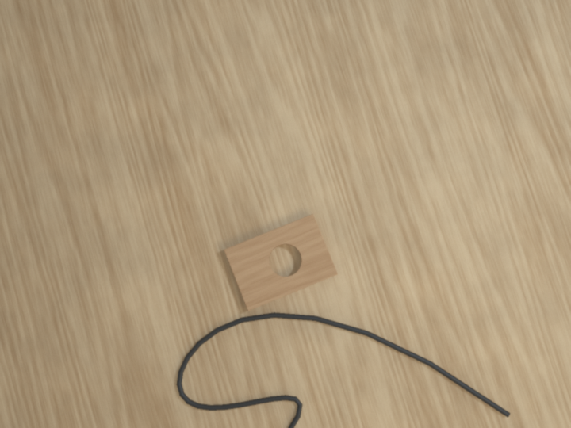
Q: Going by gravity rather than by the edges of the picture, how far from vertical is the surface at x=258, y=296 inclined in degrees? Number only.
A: 90
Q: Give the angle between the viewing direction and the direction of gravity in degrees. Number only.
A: 6
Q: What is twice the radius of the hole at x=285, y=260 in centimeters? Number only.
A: 3.1
